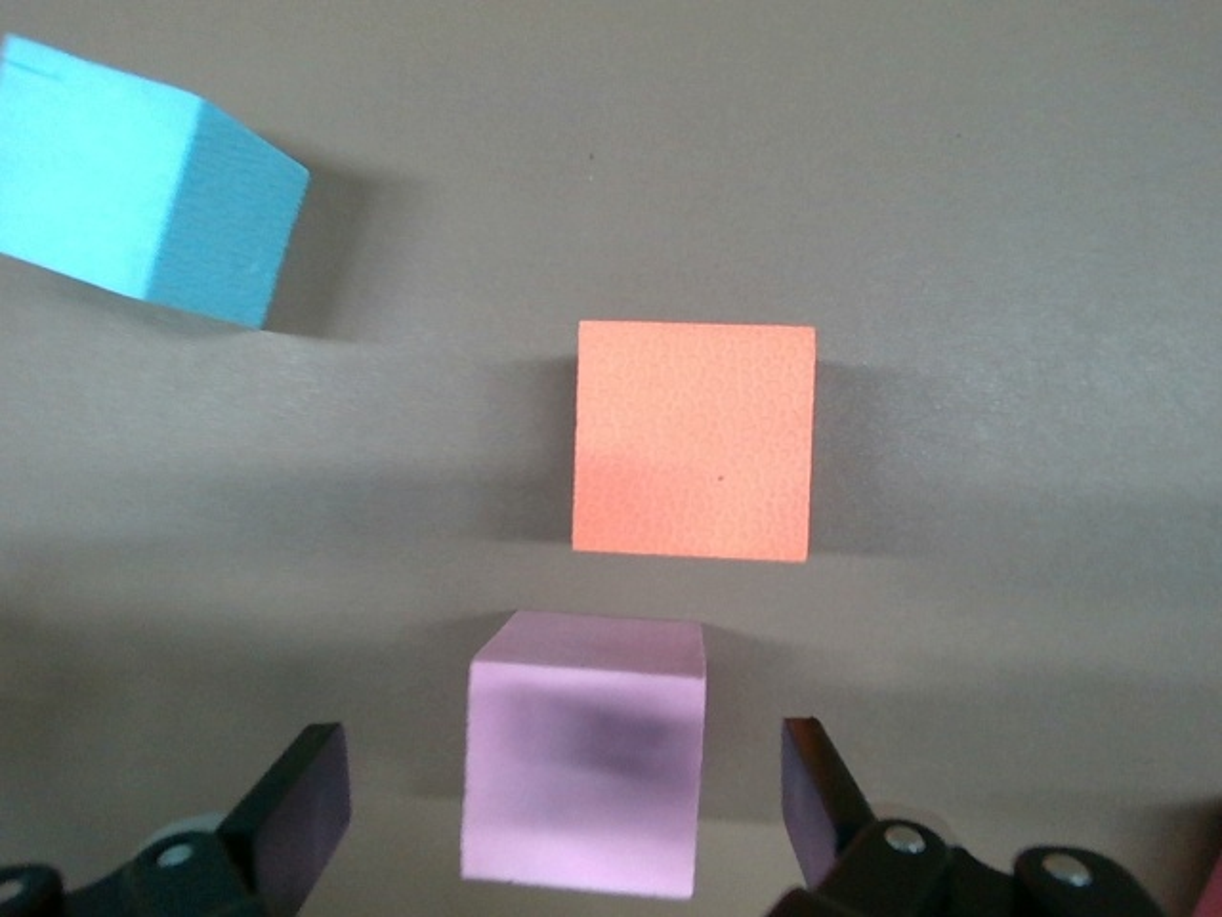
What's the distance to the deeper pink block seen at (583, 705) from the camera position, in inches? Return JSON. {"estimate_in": 7.3}
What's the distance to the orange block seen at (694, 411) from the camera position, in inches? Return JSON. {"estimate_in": 7.2}
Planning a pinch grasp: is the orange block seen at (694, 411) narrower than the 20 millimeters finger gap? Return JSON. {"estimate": false}
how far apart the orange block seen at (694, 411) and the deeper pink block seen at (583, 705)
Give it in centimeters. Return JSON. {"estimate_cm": 7.8}
